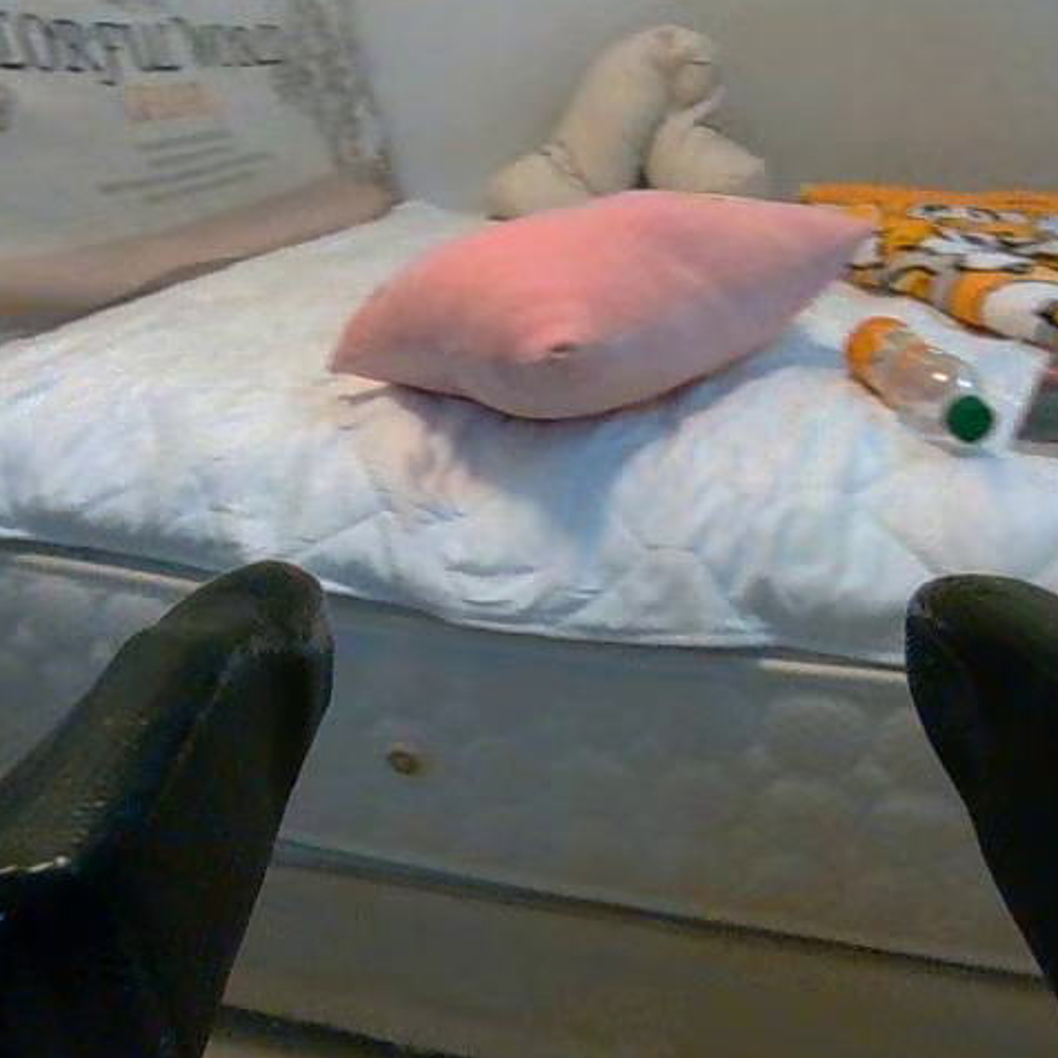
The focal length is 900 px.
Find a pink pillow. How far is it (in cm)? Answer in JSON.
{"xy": [567, 312], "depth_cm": 54.5}
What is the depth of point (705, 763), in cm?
58.1
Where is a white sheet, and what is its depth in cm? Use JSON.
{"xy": [761, 507], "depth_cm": 56.8}
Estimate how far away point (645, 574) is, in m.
0.556
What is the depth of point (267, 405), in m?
0.703
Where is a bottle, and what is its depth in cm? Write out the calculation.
Position in the image: (923, 383)
Endpoints: (899, 416), (939, 351)
Span in pixels = √((939 − 899)² + (416 − 351)²) = 76 px
True span ≈ 5.3 cm
Distance from the camera = focal length × true span / span in pixels = 900 × 5.3 / 76 = 62.8 cm
